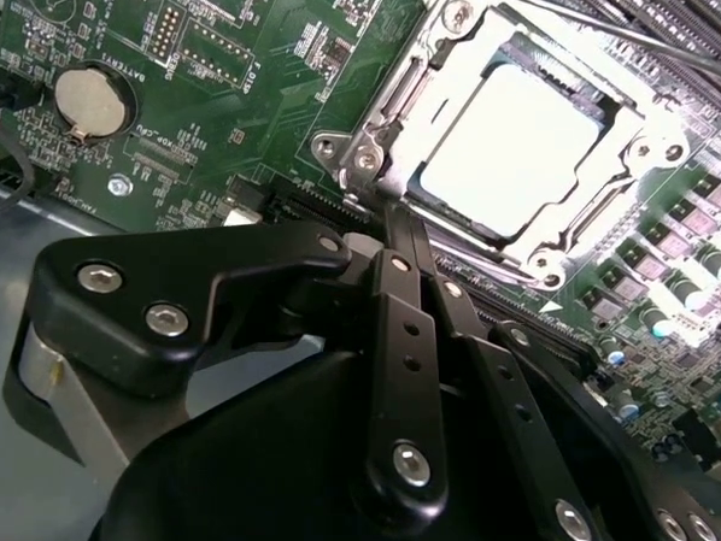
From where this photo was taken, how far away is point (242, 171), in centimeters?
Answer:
15.4
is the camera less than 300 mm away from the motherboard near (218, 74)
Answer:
yep
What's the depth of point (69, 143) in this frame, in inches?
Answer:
5.9
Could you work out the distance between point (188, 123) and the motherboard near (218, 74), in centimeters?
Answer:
1.8
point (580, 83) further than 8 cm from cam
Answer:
yep
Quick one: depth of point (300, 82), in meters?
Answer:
0.139
